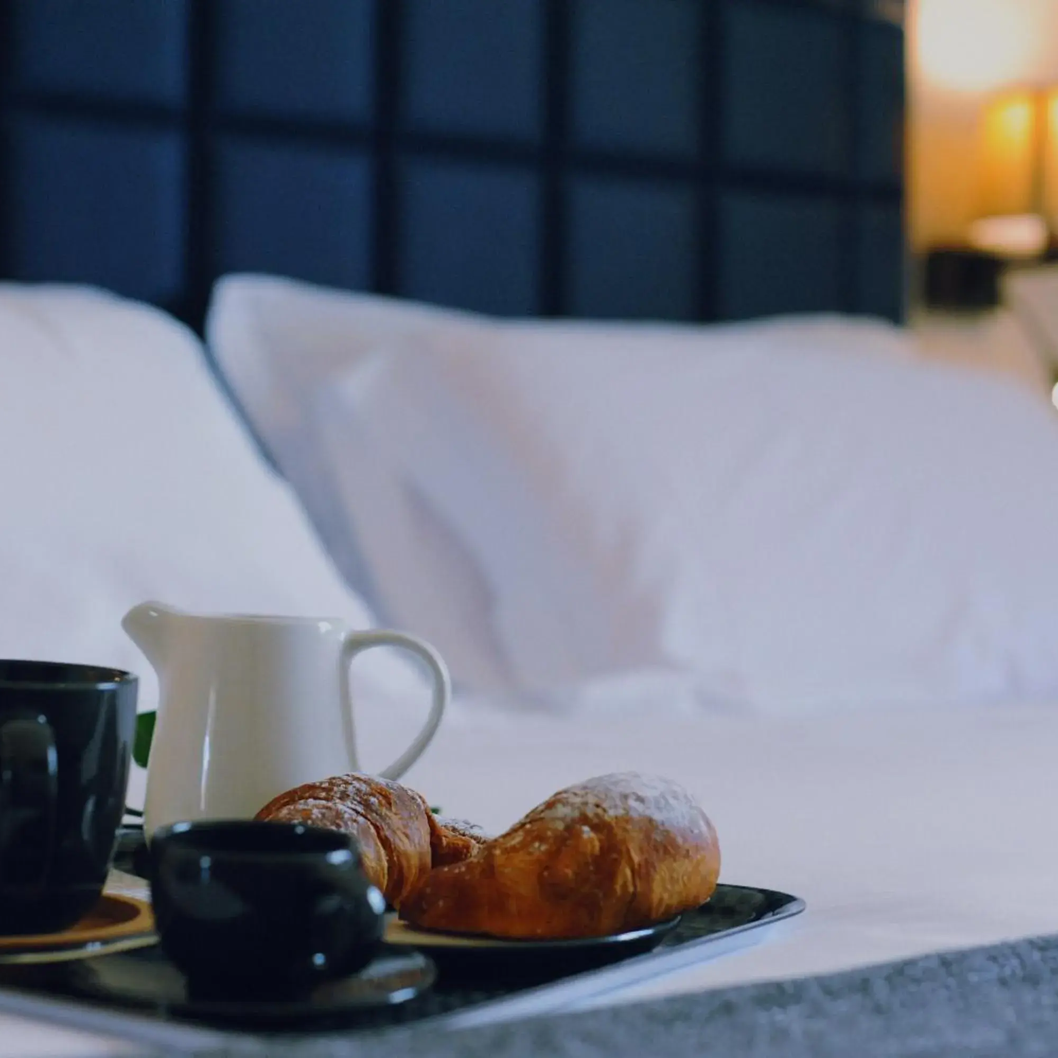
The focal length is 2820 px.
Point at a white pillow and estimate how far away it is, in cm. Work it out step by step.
Pixel: (331, 461)
Edge pixels: (259, 438), (913, 352)
Size in the image = √((913 − 259)² + (438 − 352)²) = 660 px
Physical size ≈ 49.4 cm
Depth = focal length × physical size / size in the image = 2820 × 49.4 / 660 = 211.1 cm
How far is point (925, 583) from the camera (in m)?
2.018
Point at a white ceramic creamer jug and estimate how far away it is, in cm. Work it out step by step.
Pixel: (255, 708)
Edge pixels: (156, 728), (446, 670)
Size in the image = √((446 − 156)² + (728 − 670)²) = 296 px
Physical size ≈ 12.1 cm
Depth = focal length × physical size / size in the image = 2820 × 12.1 / 296 = 115.3 cm
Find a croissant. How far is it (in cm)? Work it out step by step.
Pixel: (579, 864)
Edge pixels: (401, 912), (716, 832)
Size in the image = √((716 − 401)² + (912 − 832)²) = 325 px
Physical size ≈ 11.1 cm
Depth = focal length × physical size / size in the image = 2820 × 11.1 / 325 = 96.3 cm
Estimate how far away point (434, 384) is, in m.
2.074
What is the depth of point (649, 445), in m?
2.039
